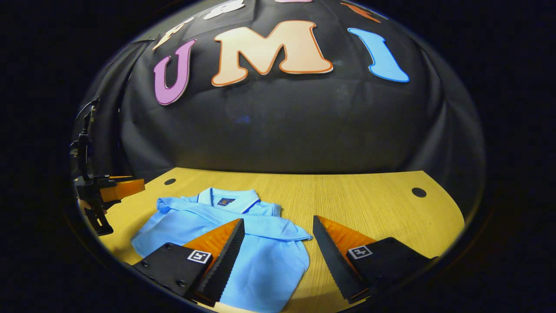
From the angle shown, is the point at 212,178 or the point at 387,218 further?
the point at 212,178

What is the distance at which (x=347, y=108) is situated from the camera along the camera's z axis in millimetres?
328

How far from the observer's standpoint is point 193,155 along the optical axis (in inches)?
18.00

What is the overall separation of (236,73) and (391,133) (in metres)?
0.52

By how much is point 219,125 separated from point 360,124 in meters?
0.42

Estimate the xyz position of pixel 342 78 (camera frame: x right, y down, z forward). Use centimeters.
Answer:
(18.1, -26.1, 29.5)

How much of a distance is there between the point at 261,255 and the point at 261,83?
43.9cm

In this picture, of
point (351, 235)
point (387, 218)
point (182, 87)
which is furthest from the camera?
point (182, 87)

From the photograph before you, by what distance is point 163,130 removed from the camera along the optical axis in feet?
1.38

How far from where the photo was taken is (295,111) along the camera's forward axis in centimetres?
35.5

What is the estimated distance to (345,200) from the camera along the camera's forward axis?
27.8 cm

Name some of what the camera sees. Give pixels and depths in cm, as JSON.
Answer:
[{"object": "black cloth wall", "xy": [278, 121], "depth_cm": 37.3}, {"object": "light blue shirt", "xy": [260, 256], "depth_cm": 15.7}, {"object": "wooden table", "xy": [369, 195], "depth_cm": 27.7}]

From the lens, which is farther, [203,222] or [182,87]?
[182,87]

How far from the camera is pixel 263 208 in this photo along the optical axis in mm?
283

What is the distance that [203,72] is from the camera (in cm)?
32.3

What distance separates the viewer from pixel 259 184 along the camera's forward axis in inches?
15.21

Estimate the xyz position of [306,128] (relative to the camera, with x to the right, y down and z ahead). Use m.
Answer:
(0.076, -0.101, 0.369)

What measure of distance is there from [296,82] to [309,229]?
0.39 metres
